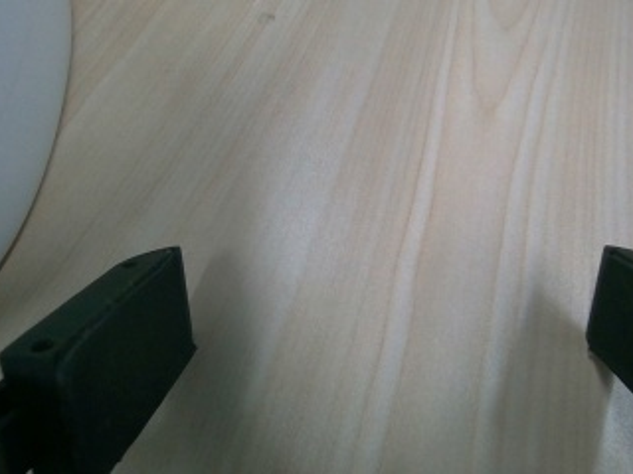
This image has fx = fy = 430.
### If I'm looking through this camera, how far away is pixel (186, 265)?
4.3 in

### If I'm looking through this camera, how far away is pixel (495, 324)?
3.8 in

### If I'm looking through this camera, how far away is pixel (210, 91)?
5.3 in

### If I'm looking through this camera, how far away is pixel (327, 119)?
5.1 in

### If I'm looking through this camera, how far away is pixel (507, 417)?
3.5 in

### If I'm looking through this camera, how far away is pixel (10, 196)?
4.2 in

